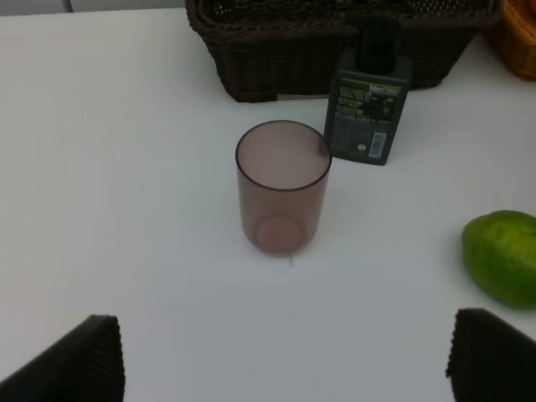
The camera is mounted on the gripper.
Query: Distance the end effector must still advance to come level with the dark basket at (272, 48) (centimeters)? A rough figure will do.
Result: Only counting the approach direction, the dark basket at (272, 48) is forward of the fingertip plane by 38cm.
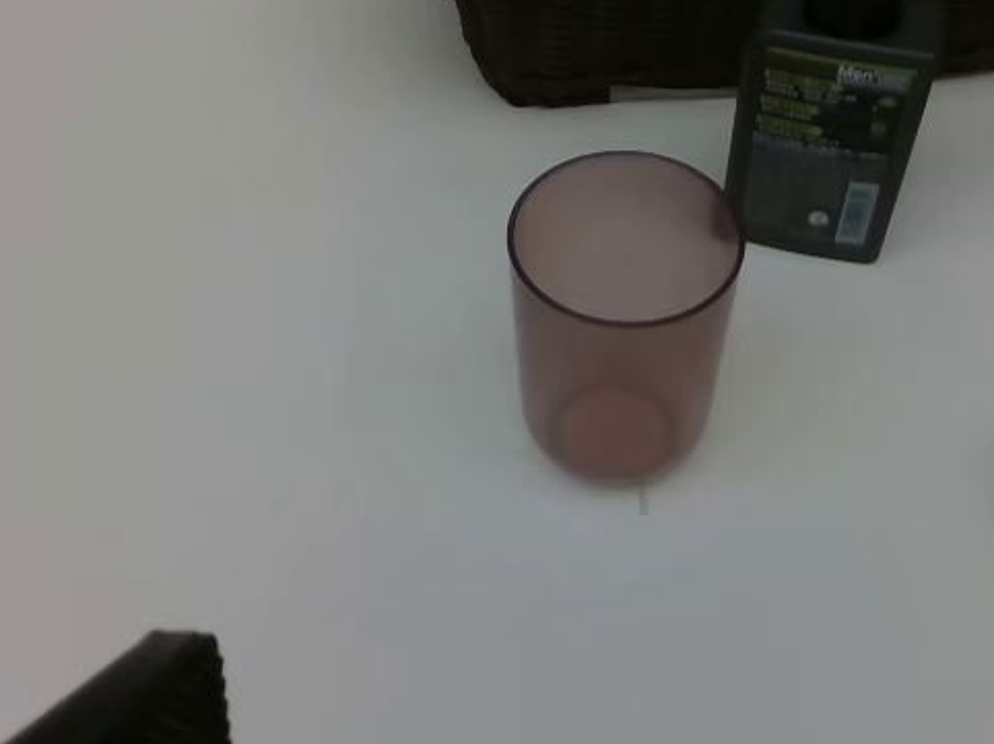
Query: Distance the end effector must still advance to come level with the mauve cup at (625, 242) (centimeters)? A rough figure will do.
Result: Only counting the approach direction, the mauve cup at (625, 242) is forward of the fingertip plane by 27cm.
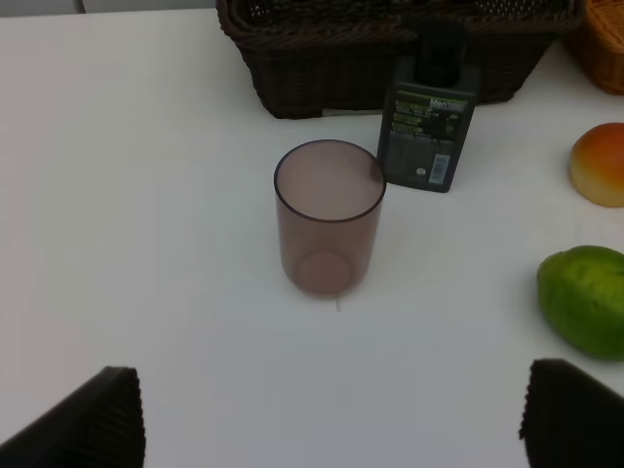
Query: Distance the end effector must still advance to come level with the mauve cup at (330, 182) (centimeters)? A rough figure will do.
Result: Only counting the approach direction, the mauve cup at (330, 182) is forward of the fingertip plane by 27cm.
